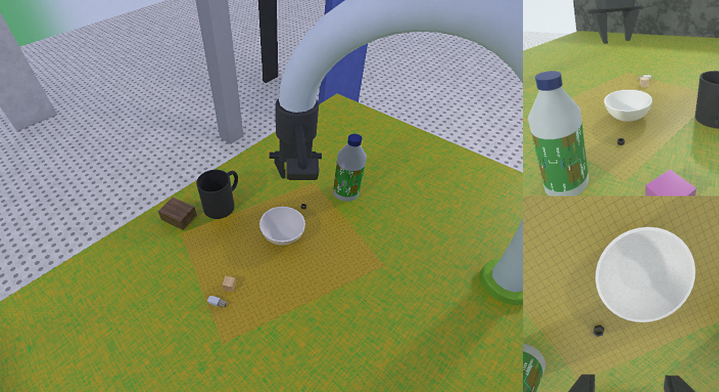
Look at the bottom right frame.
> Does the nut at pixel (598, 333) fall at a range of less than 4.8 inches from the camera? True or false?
false
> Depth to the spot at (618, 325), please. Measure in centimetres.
approx. 29.7 centimetres
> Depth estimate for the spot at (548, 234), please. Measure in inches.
approx. 9.8 inches
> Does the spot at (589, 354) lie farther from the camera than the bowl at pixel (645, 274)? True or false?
true
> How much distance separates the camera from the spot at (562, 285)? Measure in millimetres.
approx. 273 millimetres
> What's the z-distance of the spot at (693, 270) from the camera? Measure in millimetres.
approx. 230 millimetres
